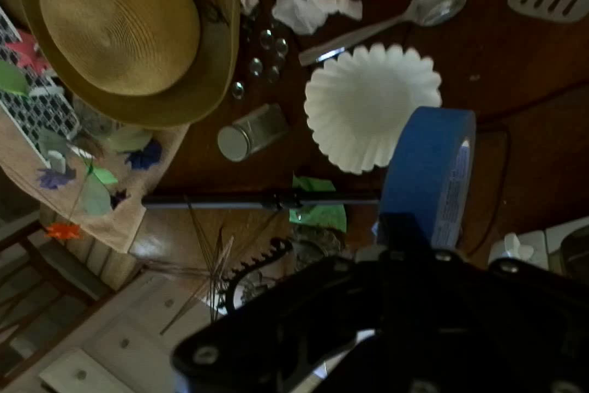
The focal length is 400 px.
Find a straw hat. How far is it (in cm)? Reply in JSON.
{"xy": [140, 53], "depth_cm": 45.9}
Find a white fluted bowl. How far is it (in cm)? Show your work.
Location: (371, 86)
Opposite edges: (321, 151), (412, 48)
Size in the image = sqrt((412 - 321)**2 + (151 - 48)**2) = 137 px
Actual size ~ 15.9 cm
Depth = focal length * actual size / size in the image = 400 * 15.9 / 137 = 46.4 cm
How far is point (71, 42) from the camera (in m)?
0.480
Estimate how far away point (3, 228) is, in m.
1.636
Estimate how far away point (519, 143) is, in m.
0.461
